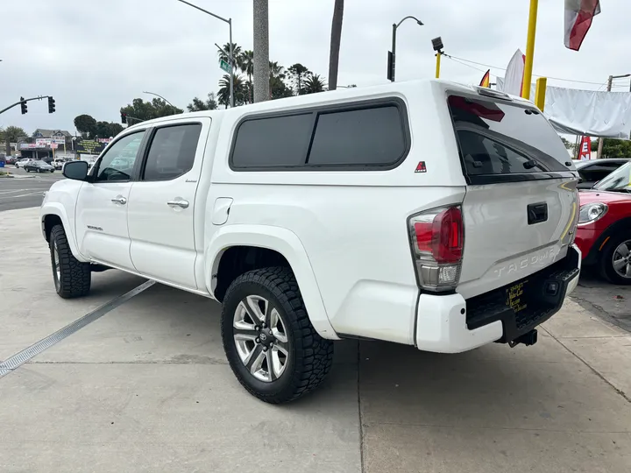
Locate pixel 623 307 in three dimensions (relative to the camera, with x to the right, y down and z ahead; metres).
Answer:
(3.26, 0.76, 5.07)

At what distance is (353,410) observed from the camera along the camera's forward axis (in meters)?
3.07

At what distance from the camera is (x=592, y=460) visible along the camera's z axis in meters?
2.54

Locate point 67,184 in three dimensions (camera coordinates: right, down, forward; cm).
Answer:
(-268, -56, 519)

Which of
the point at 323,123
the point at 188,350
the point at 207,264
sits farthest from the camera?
the point at 188,350

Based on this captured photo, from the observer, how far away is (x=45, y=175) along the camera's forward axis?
154 feet

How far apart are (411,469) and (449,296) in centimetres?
94

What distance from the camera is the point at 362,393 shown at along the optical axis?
129 inches

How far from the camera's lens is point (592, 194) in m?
6.12

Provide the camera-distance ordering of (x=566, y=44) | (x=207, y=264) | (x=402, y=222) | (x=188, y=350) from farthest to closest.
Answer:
1. (x=566, y=44)
2. (x=188, y=350)
3. (x=207, y=264)
4. (x=402, y=222)

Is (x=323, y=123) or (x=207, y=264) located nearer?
(x=323, y=123)

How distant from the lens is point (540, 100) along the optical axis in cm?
686

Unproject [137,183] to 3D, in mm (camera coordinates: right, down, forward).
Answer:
(-1523, -453, 4090)

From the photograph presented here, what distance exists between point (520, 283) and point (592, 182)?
8.68m

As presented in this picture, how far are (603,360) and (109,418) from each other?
143 inches

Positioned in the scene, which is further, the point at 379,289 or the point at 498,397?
the point at 498,397

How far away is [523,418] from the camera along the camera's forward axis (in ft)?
9.74

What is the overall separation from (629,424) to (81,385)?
3.56 metres

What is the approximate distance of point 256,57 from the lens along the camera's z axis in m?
8.46

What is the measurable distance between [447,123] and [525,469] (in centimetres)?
181

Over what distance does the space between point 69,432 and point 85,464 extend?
1.22ft

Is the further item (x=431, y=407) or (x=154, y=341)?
(x=154, y=341)

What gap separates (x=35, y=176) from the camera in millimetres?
43688
